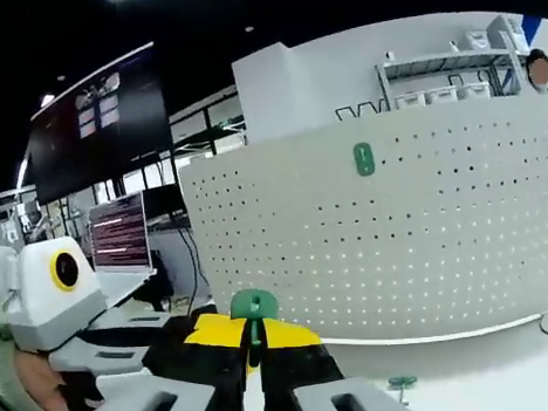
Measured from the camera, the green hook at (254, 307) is 12.3 cm away.
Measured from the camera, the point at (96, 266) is 71.9 cm away.
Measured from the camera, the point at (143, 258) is 64.1 cm away.
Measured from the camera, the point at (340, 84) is 250.1 cm away.
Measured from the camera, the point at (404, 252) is 31.7 cm away.
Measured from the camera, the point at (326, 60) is 249.5 cm away.
